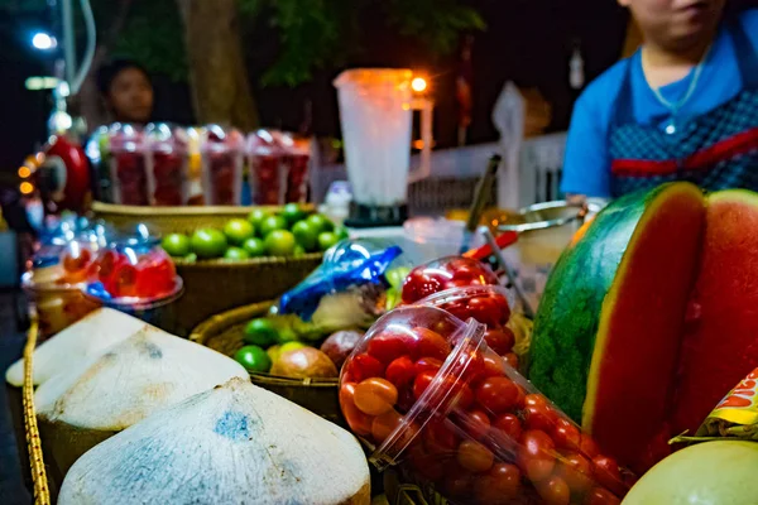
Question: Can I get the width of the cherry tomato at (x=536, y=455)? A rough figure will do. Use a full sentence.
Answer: A gripper closing on the cherry tomato at (x=536, y=455) needs an opening of about 2 centimetres.

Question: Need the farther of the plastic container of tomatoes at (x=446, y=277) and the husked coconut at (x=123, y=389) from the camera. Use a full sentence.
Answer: Between the plastic container of tomatoes at (x=446, y=277) and the husked coconut at (x=123, y=389), the greater distance from the camera belongs to the plastic container of tomatoes.

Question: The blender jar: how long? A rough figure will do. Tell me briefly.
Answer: Physically, the blender jar is about 21 centimetres in length.

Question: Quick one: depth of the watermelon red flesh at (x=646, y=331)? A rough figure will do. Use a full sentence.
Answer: Along the camera's viewing axis, the watermelon red flesh at (x=646, y=331) is 56 centimetres out.

